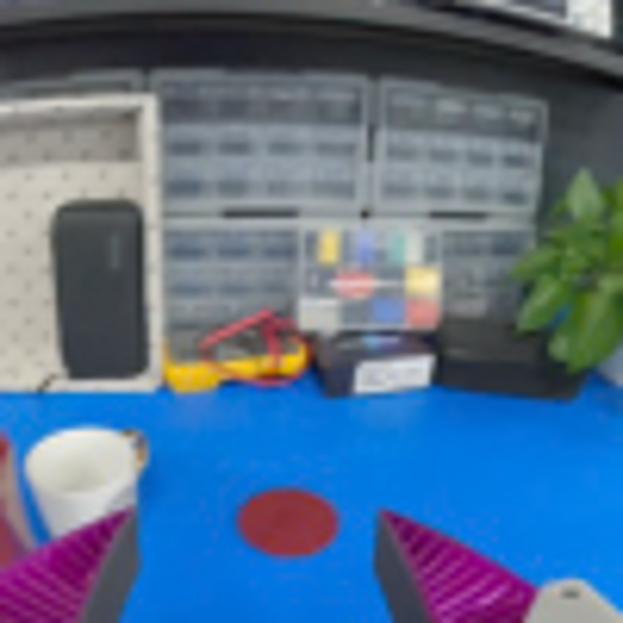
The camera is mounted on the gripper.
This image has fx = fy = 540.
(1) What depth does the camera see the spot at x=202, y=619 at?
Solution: 354mm
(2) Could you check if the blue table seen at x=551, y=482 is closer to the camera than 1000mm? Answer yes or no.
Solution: Yes
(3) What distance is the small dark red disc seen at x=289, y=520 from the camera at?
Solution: 466mm
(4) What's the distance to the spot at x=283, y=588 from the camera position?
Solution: 391mm
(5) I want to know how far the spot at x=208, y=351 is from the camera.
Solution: 678mm
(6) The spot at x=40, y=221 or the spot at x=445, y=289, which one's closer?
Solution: The spot at x=40, y=221
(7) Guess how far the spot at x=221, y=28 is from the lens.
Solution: 662mm
